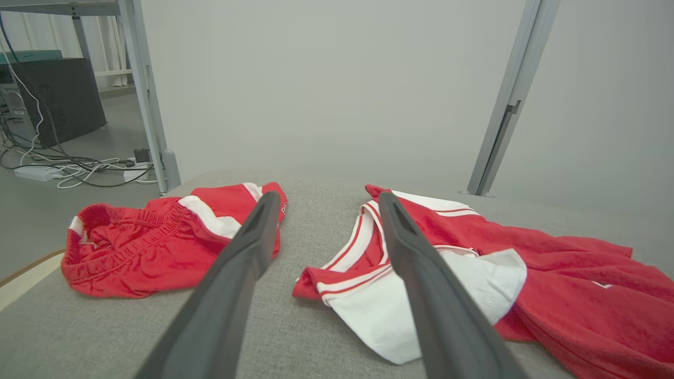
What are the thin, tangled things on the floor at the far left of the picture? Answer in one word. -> Cables
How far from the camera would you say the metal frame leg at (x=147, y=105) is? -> about 87.3 centimetres
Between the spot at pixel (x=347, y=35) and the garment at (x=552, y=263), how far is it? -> about 60.9 centimetres
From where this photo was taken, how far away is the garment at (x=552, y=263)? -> about 26.5 centimetres
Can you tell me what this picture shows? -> Two dark gripper fingers reach over a grey fabric surface where red and white clothes are lying, with pale panels, a metal frame and some cables in the background.
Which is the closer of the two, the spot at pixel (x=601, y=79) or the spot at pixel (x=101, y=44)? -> the spot at pixel (x=601, y=79)
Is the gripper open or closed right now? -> The gripper is open, with a gap between its two fingers.
